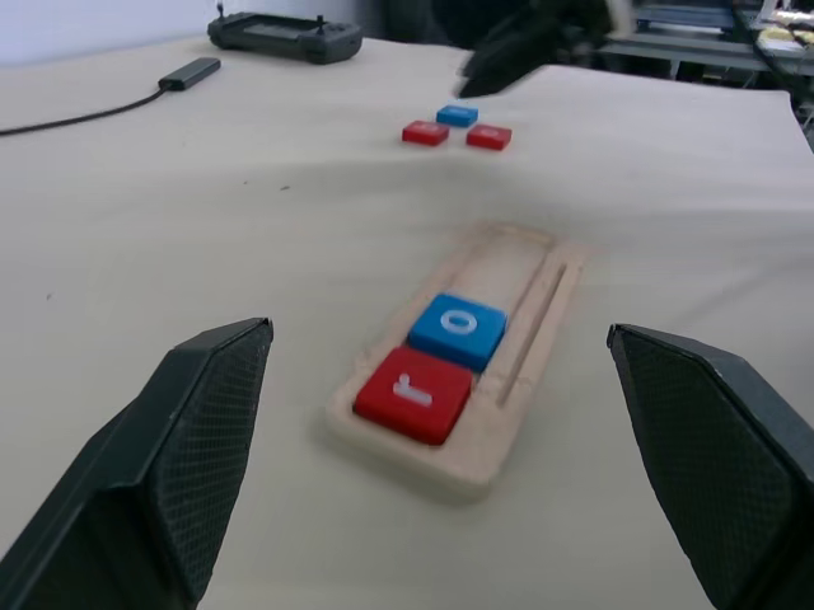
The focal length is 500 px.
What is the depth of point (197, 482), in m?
0.067
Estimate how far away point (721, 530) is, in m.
0.067
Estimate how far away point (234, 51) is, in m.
0.634
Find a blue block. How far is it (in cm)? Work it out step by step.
Pixel: (457, 115)
Endpoints: (437, 113), (477, 118)
Apparent size = sqrt((477 - 437)**2 + (118 - 113)**2) = 40 px
Physical size ~ 3.5 cm
Depth = focal length * physical size / apparent size = 500 * 3.5 / 40 = 43.8 cm
